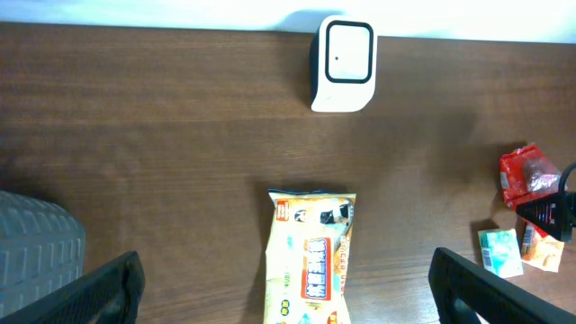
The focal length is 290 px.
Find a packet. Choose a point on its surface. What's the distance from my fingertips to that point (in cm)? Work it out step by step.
Where the fingertips would meet: at (286, 266), depth ≈ 9.5 cm
Packet: at (310, 233), depth ≈ 41.8 cm
Ahead = object depth − fingertip depth = 41.8 − 9.5 = 32.3 cm
Right of the fingertips ≈ 3.1 cm
Down from the fingertips ≈ 6.7 cm
Total distance = √(ahead² + right² + down²) = √(32.3² + 3.1² + 6.7²) = 33.1 cm
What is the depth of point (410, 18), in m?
0.489
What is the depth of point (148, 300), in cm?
38.8
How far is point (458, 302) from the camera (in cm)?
7.9
